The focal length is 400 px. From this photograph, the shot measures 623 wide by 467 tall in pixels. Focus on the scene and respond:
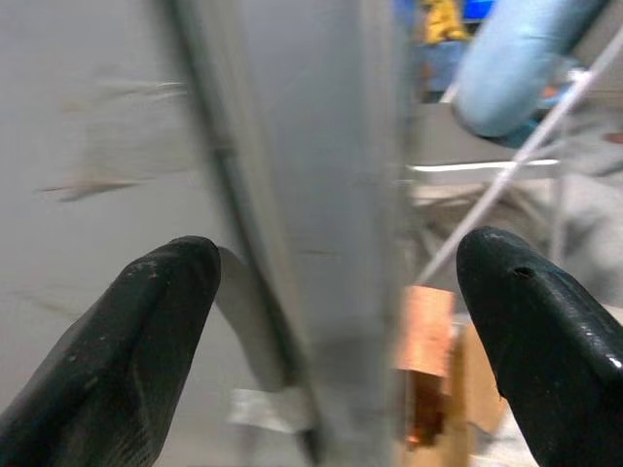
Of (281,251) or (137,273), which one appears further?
(281,251)

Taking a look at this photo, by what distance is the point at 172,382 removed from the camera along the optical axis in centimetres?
7.4

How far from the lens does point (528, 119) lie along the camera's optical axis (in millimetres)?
825

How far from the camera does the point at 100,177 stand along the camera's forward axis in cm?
9.4

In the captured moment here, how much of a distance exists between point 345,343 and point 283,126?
6.5cm

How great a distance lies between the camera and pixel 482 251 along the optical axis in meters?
0.087

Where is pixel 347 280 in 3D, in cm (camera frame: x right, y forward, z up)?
(0.8, 10.2, -1.2)

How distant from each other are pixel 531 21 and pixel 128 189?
898 millimetres

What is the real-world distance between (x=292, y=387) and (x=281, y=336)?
0.025 metres

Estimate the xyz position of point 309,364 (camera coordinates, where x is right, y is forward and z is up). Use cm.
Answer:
(-0.2, 12.2, -4.1)

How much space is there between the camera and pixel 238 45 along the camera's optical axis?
0.076 m

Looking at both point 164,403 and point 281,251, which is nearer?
point 164,403

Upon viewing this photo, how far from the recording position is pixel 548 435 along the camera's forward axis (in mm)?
68

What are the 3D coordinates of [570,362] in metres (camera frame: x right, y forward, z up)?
(0.040, 0.061, -0.020)

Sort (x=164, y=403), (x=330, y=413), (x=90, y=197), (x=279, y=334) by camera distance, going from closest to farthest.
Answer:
(x=164, y=403)
(x=90, y=197)
(x=279, y=334)
(x=330, y=413)

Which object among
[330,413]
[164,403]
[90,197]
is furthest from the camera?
[330,413]

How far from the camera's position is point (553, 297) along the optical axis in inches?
2.58

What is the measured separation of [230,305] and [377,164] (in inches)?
2.39

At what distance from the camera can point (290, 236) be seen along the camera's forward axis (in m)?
0.097

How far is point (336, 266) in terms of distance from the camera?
0.326ft

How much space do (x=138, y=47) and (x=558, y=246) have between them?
3.417 feet

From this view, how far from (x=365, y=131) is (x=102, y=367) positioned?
6.4cm

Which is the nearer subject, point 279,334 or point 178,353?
point 178,353
